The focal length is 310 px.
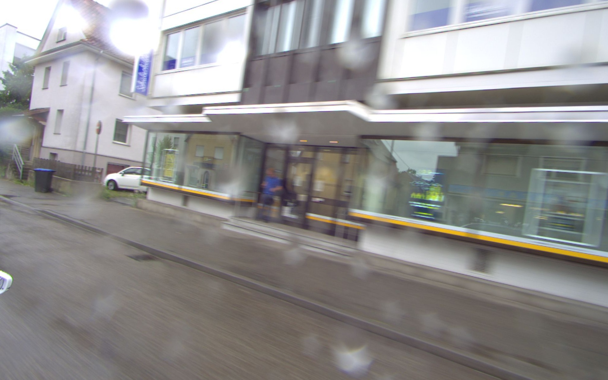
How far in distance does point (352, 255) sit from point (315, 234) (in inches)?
71.1

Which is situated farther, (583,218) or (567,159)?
(567,159)

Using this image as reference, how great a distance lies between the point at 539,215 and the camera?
18.7 feet

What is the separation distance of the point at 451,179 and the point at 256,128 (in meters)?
5.41

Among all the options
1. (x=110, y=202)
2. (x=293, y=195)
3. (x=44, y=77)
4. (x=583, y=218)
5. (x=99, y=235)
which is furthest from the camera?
(x=44, y=77)

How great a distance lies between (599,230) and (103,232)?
10.8m

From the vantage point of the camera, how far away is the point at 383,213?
8039 millimetres

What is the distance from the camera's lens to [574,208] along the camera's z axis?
5.60m

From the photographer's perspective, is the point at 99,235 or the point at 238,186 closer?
the point at 99,235

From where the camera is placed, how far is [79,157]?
17.6 m

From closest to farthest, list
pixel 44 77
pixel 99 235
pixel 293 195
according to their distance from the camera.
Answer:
pixel 99 235
pixel 293 195
pixel 44 77

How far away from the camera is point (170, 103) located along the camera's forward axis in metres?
12.4

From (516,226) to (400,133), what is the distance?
3165 mm

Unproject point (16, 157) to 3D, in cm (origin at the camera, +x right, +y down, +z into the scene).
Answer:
(-1901, -260, 2055)

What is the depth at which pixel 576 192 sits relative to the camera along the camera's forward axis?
560cm

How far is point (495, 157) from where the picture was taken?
7140mm

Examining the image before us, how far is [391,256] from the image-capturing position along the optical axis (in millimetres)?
7443

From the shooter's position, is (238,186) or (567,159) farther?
(238,186)

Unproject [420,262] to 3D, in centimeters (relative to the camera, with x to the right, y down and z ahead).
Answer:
(261, 140, 707)

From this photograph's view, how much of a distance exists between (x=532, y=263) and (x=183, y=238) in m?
7.70

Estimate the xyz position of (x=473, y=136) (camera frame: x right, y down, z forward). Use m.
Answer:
(3.34, -1.18, 6.21)

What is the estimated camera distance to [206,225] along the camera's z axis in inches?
413

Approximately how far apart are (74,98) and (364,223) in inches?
749
